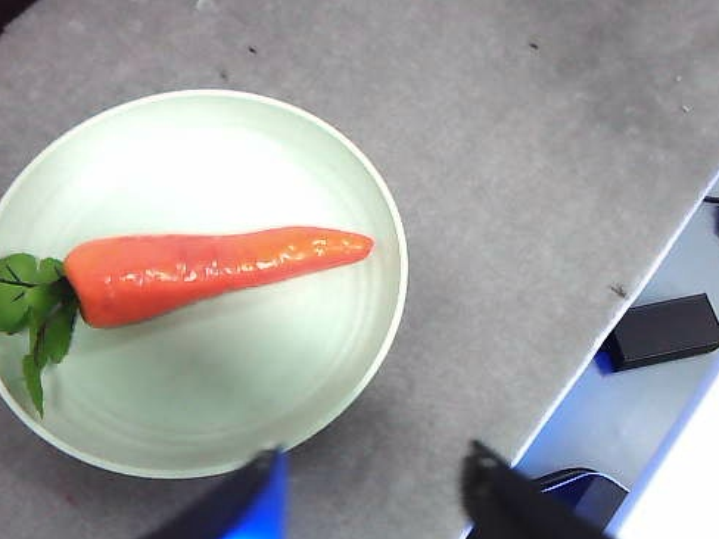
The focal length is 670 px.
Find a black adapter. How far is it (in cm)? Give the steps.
Position in the image: (674, 329)
Endpoints: (655, 304), (668, 360)
Size in pixels = sqrt((668 - 655)**2 + (360 - 304)**2) = 57 px
True size ~ 9.9 cm
Distance from the camera = focal length * true size / size in pixels = 670 * 9.9 / 57 = 116.4 cm
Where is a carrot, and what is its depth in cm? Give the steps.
Position in the image: (130, 277)
Endpoints: (75, 290), (325, 228)
Size in pixels = sqrt((325 - 75)**2 + (290 - 228)**2) = 258 px
True size ~ 11.9 cm
Distance from the camera = focal length * true size / size in pixels = 670 * 11.9 / 258 = 30.9 cm
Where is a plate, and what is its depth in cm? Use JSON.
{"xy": [176, 395], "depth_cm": 31.6}
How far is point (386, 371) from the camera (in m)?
0.33
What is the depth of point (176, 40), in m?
0.40
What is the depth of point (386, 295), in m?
0.32
